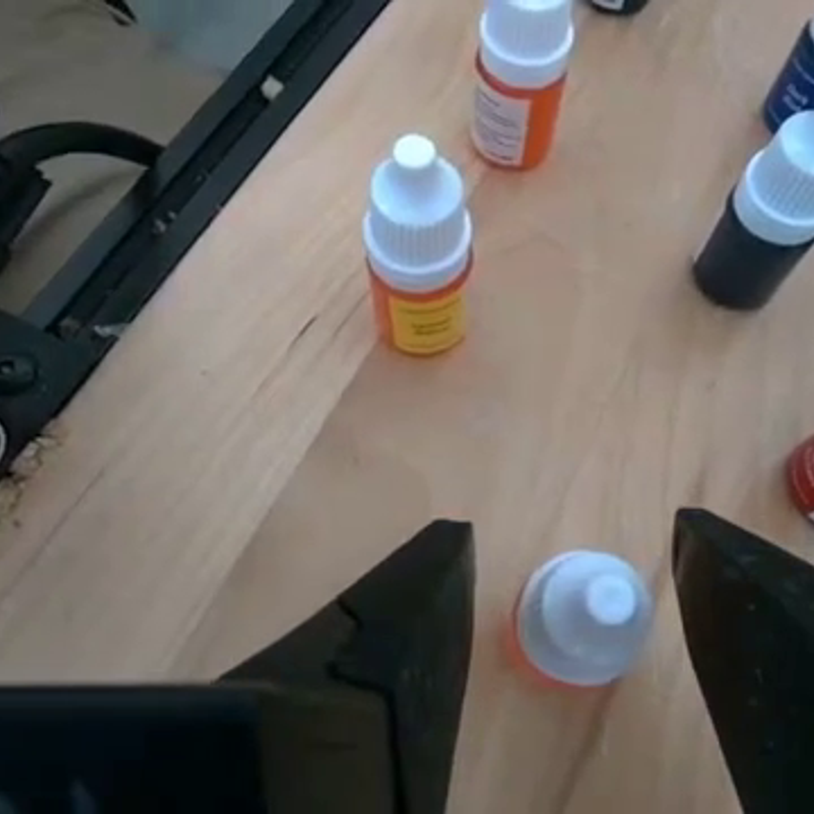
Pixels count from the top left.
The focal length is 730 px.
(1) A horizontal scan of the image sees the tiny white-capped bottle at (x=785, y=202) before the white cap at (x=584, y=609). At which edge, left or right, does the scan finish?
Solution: Left
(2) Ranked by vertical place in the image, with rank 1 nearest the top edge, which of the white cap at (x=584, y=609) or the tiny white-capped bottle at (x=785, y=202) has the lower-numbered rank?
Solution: The tiny white-capped bottle
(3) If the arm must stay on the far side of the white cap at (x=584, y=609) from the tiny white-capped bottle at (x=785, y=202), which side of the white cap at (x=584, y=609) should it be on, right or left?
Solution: Left
